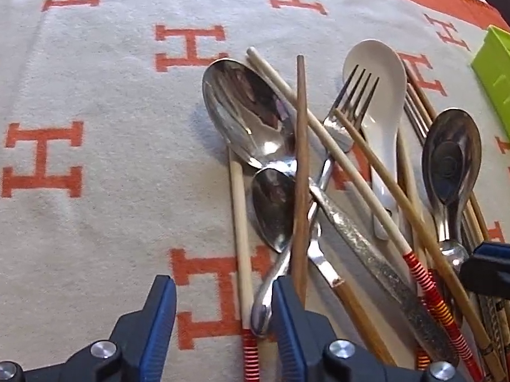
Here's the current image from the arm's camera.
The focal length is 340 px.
Once the image is turned upside down by a half-turn rotation, is the white ceramic spoon near column 374, row 59 on the right or left of the large metal spoon near column 247, row 112?
left
Suppose this picture is shown in a mirrored, selfie-style preview. Does the large metal spoon near column 247, row 112 appear on the left or right side of the white ceramic spoon near column 374, row 59?
right
